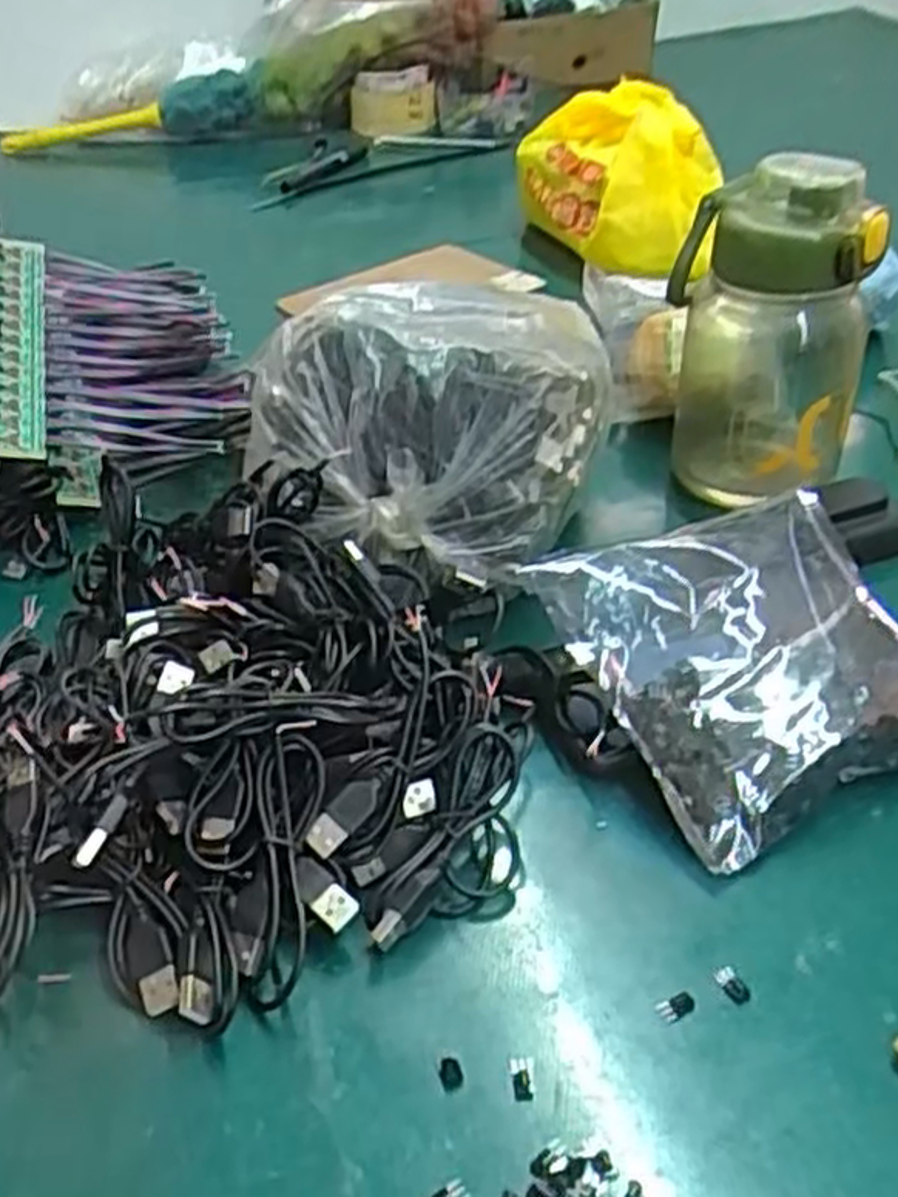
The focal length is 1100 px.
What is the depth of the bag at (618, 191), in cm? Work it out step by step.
Edge pixels: (522, 137), (687, 235)
True size ~ 14.2 cm
Size in pixels = sqrt((687 - 522)**2 + (235 - 137)**2) = 192 px
Depth = focal length * true size / size in pixels = 1100 * 14.2 / 192 = 81.4 cm
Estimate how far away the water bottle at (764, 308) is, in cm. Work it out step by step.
Edge pixels: (802, 151), (727, 508)
True size ~ 18.8 cm
Size in pixels = sqrt((802 - 727)**2 + (508 - 151)**2) = 365 px
Depth = focal length * true size / size in pixels = 1100 * 18.8 / 365 = 56.7 cm
